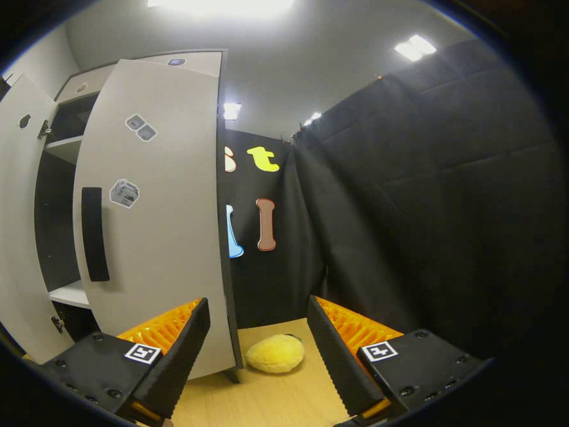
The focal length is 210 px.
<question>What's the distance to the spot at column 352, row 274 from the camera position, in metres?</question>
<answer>1.030 m.</answer>
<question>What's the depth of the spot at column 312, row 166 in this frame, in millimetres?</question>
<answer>I'd estimate 1362 mm.</answer>
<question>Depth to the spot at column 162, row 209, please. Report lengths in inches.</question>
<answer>Roughly 12.3 in.</answer>
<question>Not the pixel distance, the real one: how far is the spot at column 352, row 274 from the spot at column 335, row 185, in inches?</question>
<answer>23.1 in or so.</answer>
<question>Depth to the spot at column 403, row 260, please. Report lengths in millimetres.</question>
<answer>I'd estimate 801 mm.</answer>
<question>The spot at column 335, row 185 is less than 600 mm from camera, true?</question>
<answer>no</answer>
